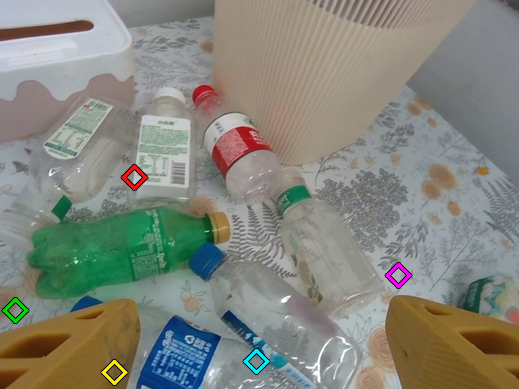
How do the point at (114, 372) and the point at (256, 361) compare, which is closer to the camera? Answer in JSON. {"answer": "point at (114, 372)"}
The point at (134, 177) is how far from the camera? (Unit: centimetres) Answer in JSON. {"answer_cm": 30.7}
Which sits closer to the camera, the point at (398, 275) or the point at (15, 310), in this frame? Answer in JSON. {"answer": "point at (15, 310)"}
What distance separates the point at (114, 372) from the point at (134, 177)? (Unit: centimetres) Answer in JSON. {"answer_cm": 24.9}
